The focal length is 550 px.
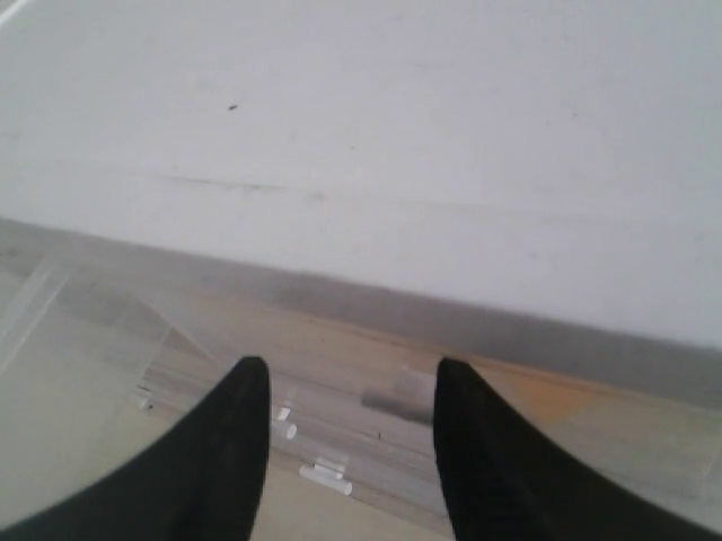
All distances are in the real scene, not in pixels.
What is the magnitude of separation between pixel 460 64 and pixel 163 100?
9.0 cm

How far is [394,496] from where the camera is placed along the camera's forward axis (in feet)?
0.955

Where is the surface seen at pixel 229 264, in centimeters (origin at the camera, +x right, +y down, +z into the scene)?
(-2.6, 0.3, 11.0)

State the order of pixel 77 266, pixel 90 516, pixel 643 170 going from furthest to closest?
pixel 77 266 > pixel 643 170 > pixel 90 516

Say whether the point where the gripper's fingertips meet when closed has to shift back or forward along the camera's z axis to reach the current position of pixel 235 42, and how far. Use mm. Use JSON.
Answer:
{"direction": "forward", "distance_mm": 55}

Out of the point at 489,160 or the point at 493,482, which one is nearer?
the point at 493,482

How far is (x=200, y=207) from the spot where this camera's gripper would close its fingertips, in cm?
5.3

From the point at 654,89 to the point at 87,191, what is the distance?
0.131m

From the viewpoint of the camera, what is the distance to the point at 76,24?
0.788ft

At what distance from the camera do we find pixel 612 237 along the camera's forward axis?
83 millimetres

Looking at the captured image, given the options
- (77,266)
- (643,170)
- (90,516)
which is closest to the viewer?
(90,516)

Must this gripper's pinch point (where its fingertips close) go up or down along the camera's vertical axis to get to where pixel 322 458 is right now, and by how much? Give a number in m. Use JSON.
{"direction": "down", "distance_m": 0.071}

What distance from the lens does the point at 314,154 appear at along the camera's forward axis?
0.123 meters

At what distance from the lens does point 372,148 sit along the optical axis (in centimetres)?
11.7

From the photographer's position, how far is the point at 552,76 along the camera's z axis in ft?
0.370

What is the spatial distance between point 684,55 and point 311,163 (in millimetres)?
75

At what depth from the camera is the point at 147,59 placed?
190 millimetres

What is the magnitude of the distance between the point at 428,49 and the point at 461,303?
7.5 centimetres

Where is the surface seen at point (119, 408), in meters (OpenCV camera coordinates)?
(-0.171, 0.115, 0.401)

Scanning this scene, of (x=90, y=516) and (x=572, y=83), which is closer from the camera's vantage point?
(x=90, y=516)

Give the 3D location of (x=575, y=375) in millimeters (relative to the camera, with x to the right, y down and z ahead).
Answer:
(32, 19, 83)

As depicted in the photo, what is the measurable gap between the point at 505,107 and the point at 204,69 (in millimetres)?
100

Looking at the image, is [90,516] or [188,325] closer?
[90,516]

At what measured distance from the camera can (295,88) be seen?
14.5cm

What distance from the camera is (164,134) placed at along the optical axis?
15.2 centimetres

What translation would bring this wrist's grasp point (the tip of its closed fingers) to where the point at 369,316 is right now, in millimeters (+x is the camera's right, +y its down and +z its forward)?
(2, -20, -21)

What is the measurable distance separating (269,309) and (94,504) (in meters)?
0.055
